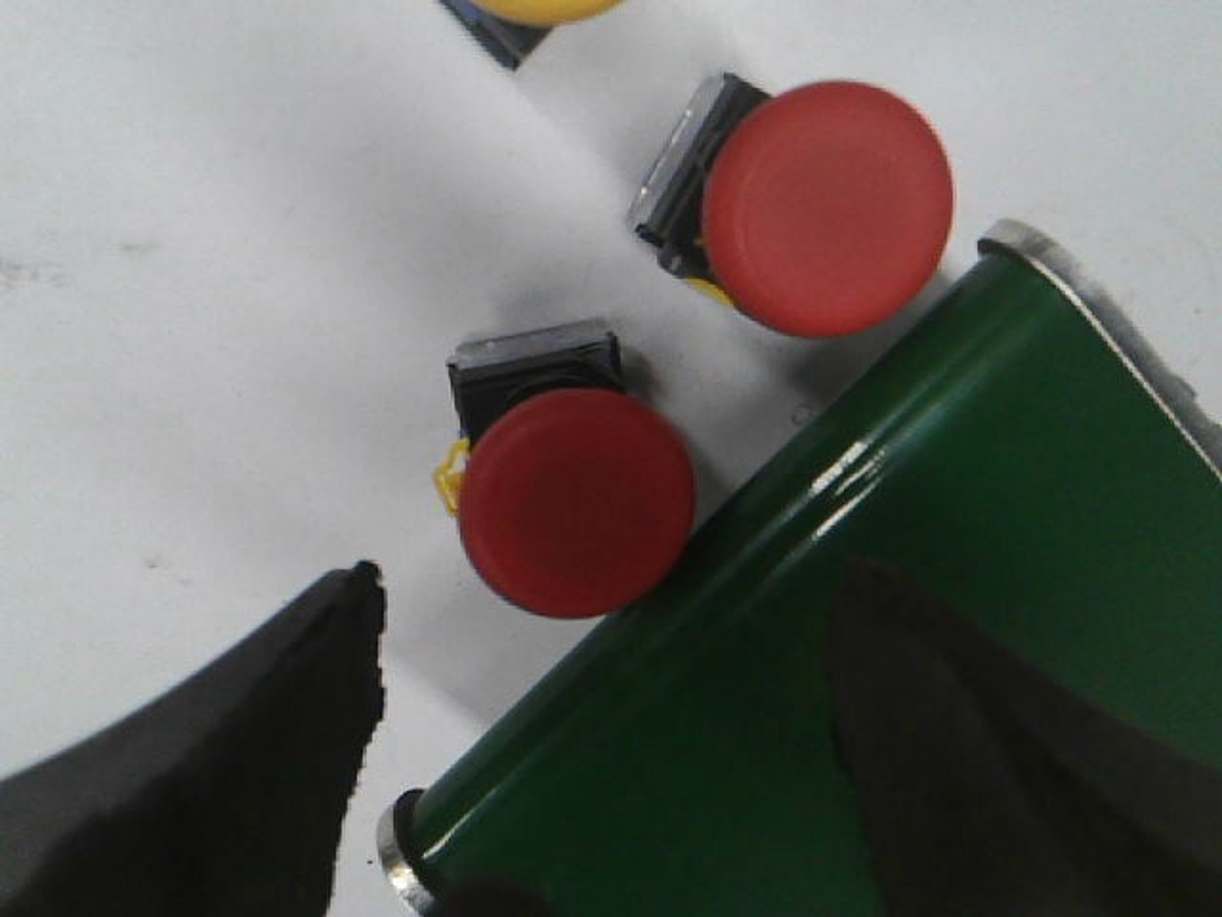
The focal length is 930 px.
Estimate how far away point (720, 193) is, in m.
0.140
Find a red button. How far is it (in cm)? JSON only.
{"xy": [829, 191], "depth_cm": 14.0}
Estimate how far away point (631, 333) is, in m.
0.220
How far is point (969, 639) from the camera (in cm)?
9.6
